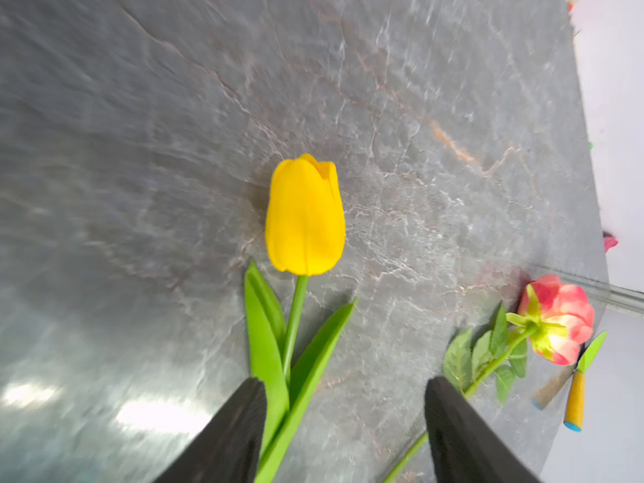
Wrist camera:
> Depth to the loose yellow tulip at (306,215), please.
101 millimetres
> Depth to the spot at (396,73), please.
146 millimetres
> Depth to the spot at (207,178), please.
110 millimetres
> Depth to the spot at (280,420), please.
135 millimetres
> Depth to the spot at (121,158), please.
96 millimetres
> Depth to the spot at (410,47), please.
147 millimetres
